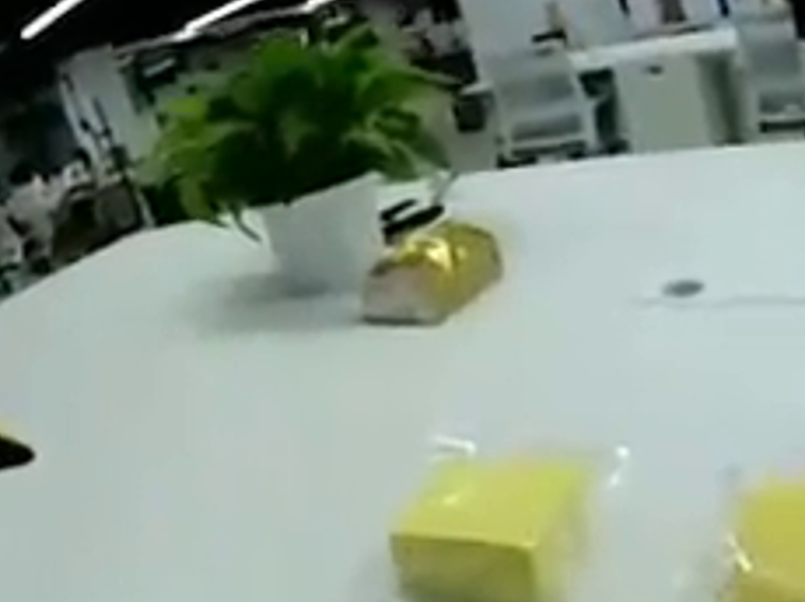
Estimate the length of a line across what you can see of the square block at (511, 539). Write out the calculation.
Actual size ≈ 9.6 cm
Edges: (390, 539), (579, 539)
Size in pixels = 579 − 390 = 189 px
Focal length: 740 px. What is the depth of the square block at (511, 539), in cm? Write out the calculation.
Depth = focal length × actual size ÷ size in pixels = 740 × 9.6 ÷ 189 = 37.6 cm
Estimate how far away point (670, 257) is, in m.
0.694
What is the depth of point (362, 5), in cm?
500.8
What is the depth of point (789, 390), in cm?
42.5
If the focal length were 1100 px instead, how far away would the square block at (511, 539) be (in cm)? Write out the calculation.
Depth = focal length × actual size ÷ size in pixels = 1100 × 9.6 ÷ 189 = 55.9 cm
